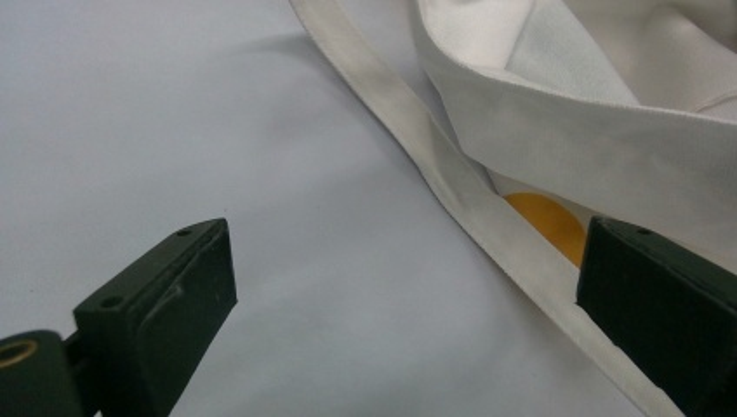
(1) Would the spot at pixel (489, 127) be more than 68 mm from the camera in this shot? (Y/N)
Solution: Y.
(2) What is the depth value of the spot at pixel (110, 32)?
Solution: 182 mm.
(3) What's the distance to the spot at pixel (77, 35) from the camera position?
Solution: 177 mm.
(4) The spot at pixel (447, 318) from the spot at pixel (325, 169), distance?
Solution: 91 mm.
(5) Camera-to-spot at pixel (357, 178) range?
Solution: 187 mm.
(6) Camera distance of the spot at pixel (313, 132)?
Solution: 190 mm.
(7) From the camera, how far is the spot at pixel (325, 169)?
Solution: 184 mm.
